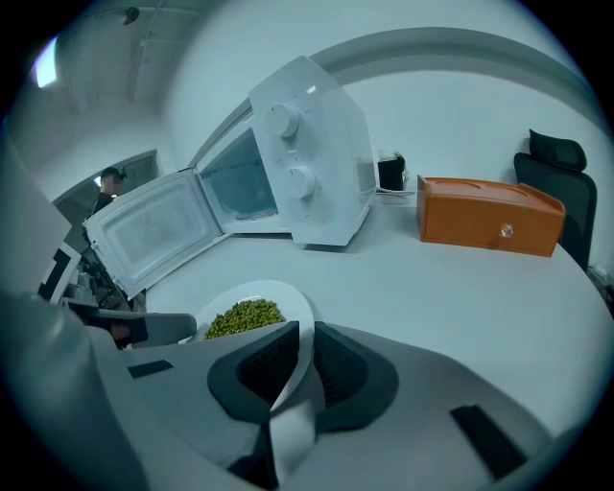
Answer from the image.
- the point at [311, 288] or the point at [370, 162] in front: The point at [311, 288].
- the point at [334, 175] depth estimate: 14.9 cm.
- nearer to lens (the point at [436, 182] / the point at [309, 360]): The point at [309, 360].
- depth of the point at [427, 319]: 9.4 cm.
